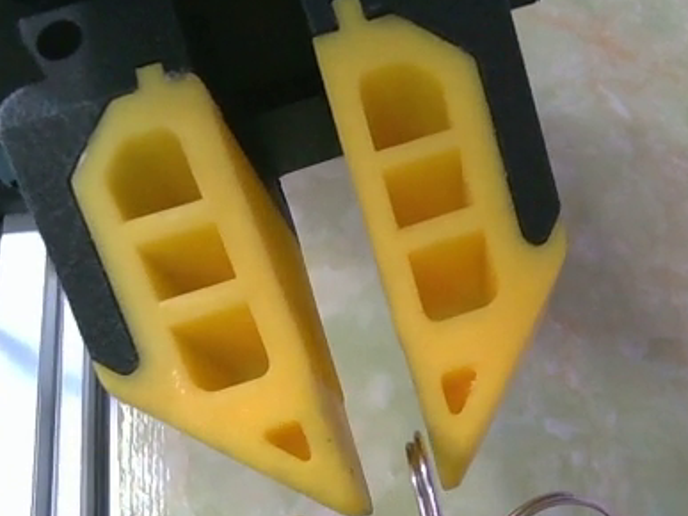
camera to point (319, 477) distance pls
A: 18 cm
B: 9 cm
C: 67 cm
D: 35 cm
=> B: 9 cm
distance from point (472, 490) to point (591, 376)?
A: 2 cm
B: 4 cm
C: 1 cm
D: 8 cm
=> D: 8 cm
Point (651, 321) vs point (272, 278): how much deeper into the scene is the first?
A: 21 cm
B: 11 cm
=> A: 21 cm
